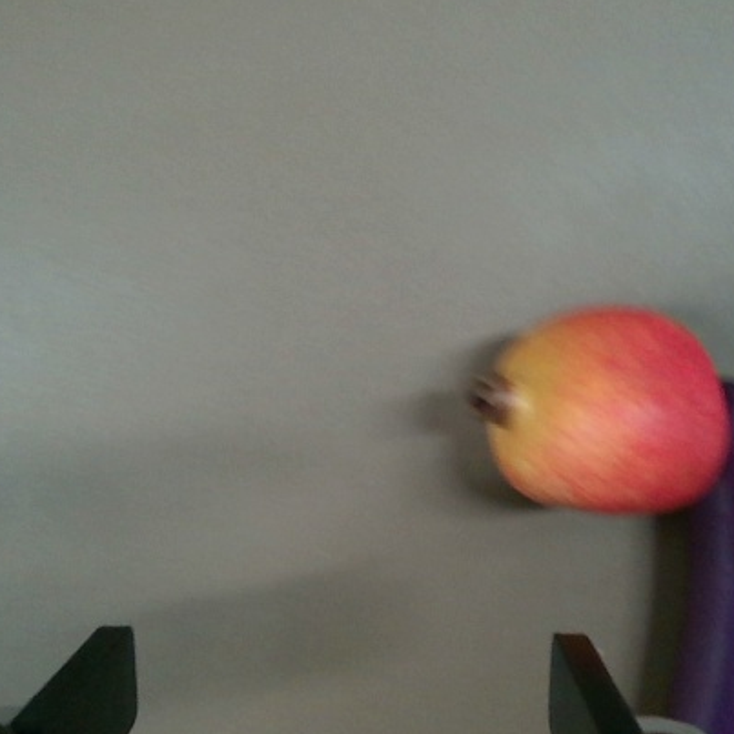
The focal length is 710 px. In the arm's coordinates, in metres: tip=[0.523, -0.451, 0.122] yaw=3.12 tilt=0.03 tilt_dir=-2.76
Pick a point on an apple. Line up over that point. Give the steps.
Apple: at (611, 414)
Spot straight below the gripper: (355, 536)
Gap right in the picture ≈ 0.080 m
Gap up in the picture ≈ 0.055 m
Picture right, in the arm's axes = (cos(yaw), sin(yaw)) = (cos(3.12), sin(3.12)) = (-1.000, 0.022)
Picture up, in the arm's axes = (-sin(yaw), cos(yaw)) = (-0.022, -1.000)
Move = gap right · picture right + gap up · picture up = 0.080 · (-1.000, 0.022) + 0.055 · (-0.022, -1.000) = (-0.081, -0.053) m
Target = tip + move = (0.523, -0.451) + (-0.081, -0.053) = (0.442, -0.504) m
Length of the move = √((-0.081)² + (-0.053)²) = 0.097 m
Lined up to begin with (within 0.02 m)? 0.097 ≥ 0.02, so no
